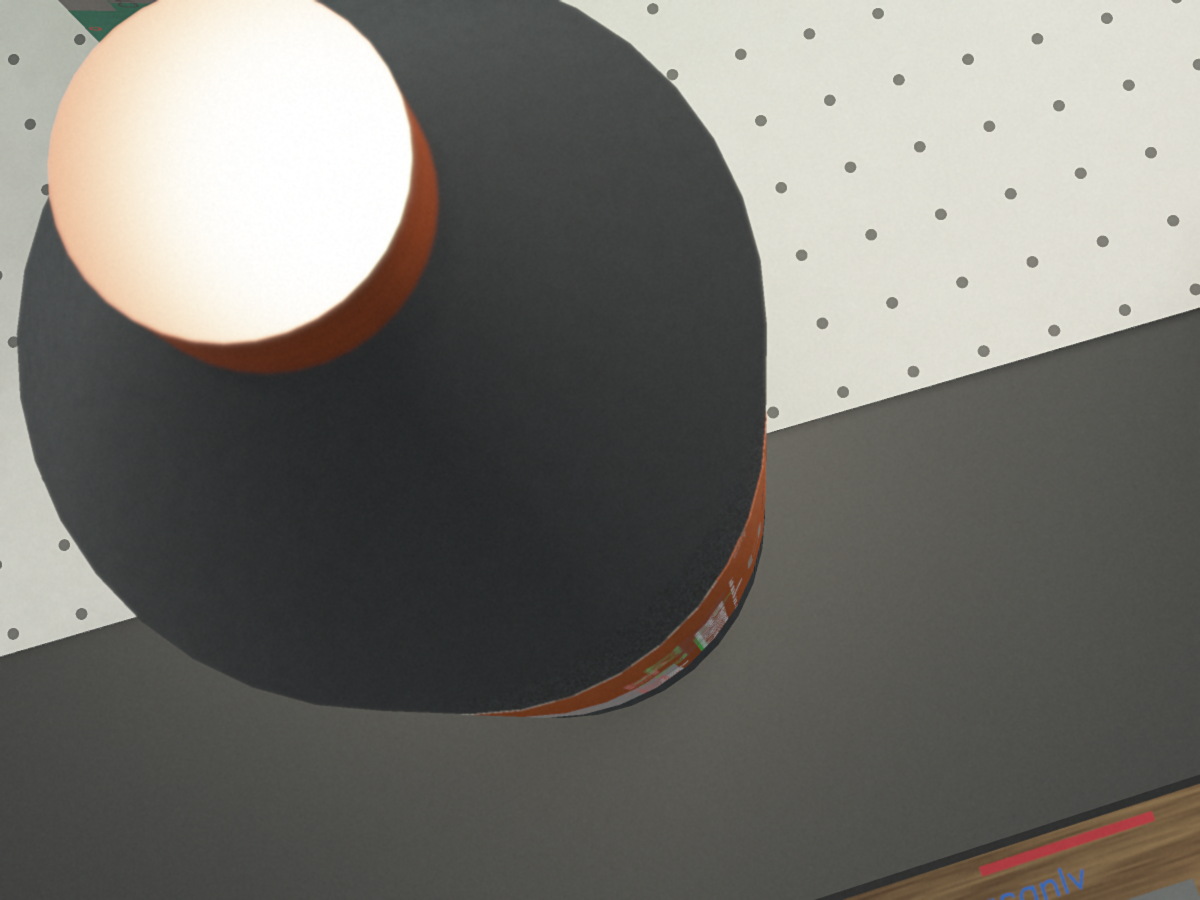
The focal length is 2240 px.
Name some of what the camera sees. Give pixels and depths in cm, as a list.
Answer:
- bottle (400, 352): 20.5 cm

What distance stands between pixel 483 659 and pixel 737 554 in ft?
0.343

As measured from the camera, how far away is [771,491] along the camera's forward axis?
490mm

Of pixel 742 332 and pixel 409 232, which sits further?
pixel 742 332

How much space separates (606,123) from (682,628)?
0.388ft

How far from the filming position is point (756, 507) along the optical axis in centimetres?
35.4

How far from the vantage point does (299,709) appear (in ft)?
1.613

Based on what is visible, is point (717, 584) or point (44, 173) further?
point (44, 173)

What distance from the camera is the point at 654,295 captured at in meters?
0.236

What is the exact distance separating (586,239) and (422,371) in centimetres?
2.7

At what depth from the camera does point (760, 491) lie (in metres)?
0.354

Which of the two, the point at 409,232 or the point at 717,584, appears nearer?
the point at 409,232

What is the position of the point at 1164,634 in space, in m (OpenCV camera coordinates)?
(0.121, 0.039, 0.480)

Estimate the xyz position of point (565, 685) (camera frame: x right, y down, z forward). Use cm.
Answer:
(-0.5, 3.1, 29.7)

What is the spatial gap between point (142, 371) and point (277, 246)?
39 mm

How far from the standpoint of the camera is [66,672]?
49.6 centimetres

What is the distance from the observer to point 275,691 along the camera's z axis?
0.840 ft

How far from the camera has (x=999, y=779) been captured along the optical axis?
0.479 metres
